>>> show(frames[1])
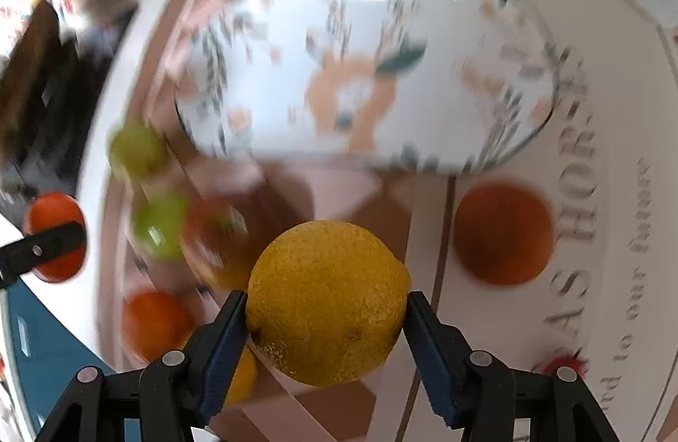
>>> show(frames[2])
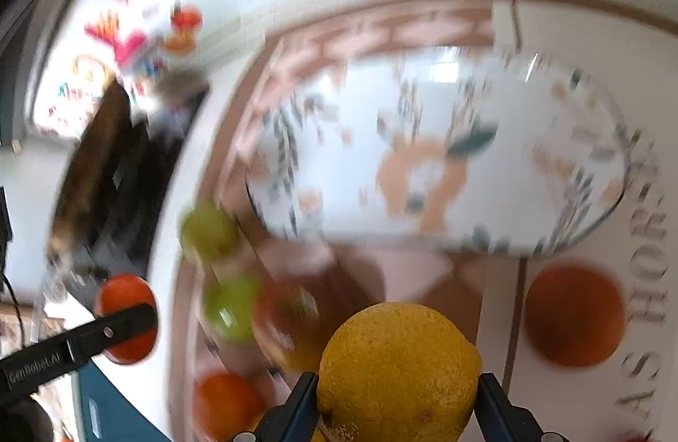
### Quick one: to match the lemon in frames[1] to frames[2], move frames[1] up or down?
down

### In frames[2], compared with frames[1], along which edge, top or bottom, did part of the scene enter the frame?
top

